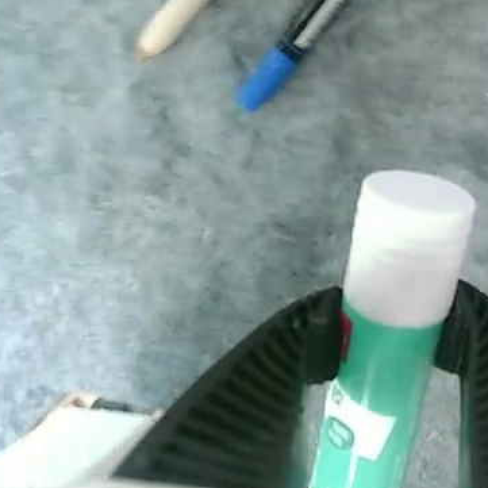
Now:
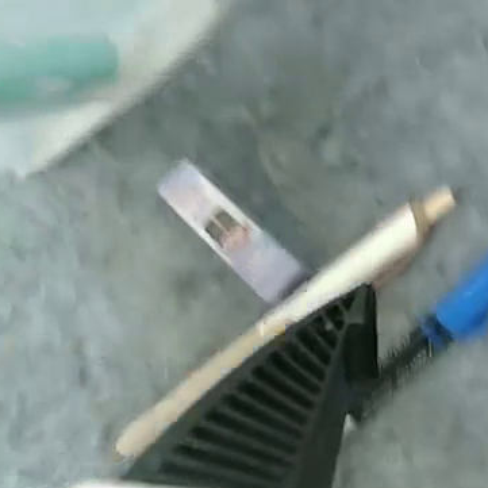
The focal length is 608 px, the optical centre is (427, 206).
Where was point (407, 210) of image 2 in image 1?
out of view
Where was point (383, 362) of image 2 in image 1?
out of view
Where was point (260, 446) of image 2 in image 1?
on the gripper
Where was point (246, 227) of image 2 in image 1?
out of view
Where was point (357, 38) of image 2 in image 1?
out of view
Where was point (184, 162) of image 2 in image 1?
out of view
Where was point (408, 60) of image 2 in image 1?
out of view
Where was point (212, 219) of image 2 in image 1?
out of view
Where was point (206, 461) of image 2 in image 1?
on the gripper
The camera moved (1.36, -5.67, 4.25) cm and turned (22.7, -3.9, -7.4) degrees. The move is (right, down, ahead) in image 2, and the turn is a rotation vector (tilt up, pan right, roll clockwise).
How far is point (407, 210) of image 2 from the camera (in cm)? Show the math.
In image 1: out of view, so can't triangulate
Depth ≈ 20.5 cm
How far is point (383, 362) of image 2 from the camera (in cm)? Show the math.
In image 1: out of view, so can't triangulate
Depth ≈ 19.7 cm
